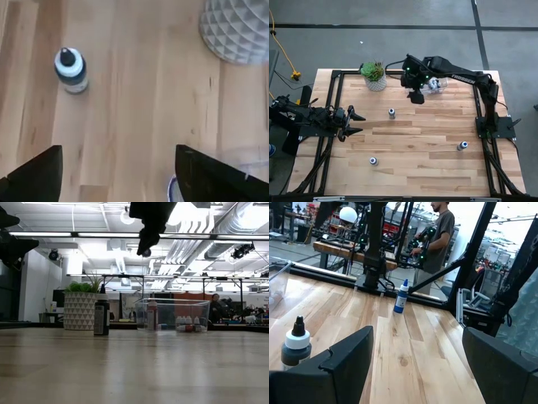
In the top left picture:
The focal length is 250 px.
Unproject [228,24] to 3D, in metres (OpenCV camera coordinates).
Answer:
(0.106, -0.087, 0.305)

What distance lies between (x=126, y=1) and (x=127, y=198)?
278 mm

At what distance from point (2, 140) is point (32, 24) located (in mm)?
169

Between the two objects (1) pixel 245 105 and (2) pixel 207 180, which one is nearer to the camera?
(2) pixel 207 180

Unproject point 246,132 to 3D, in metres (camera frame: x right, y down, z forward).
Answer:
(0.149, 0.044, 0.357)

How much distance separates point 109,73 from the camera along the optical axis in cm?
34.3

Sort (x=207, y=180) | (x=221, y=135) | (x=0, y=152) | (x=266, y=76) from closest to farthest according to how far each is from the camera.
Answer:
1. (x=207, y=180)
2. (x=0, y=152)
3. (x=221, y=135)
4. (x=266, y=76)

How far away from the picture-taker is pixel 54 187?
8.5 centimetres

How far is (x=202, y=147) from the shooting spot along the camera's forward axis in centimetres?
34.4

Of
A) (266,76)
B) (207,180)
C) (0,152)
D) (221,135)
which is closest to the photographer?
(207,180)

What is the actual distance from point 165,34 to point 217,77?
0.310ft

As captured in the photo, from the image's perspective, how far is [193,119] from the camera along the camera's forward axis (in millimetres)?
350

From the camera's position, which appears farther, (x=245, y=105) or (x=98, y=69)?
(x=245, y=105)

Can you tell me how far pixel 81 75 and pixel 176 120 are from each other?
6.00 inches

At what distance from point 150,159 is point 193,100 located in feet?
0.33

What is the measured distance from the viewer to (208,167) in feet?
0.27

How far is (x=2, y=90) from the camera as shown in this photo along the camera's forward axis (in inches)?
12.36

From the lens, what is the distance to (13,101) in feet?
1.03

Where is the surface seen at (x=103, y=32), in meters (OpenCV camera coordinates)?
(-0.045, -0.098, 0.353)

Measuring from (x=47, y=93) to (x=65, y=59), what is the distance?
106mm

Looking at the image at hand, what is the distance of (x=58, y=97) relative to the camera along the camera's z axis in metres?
0.33

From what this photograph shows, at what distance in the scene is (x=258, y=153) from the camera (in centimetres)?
35.5
